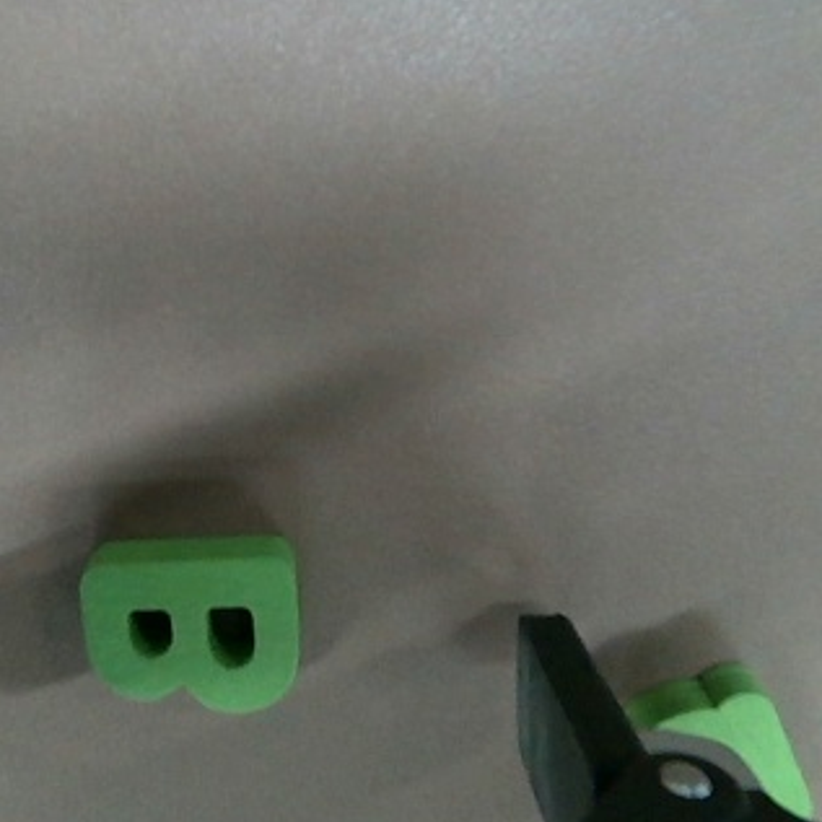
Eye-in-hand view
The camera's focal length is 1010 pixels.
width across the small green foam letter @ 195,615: 3.1 cm
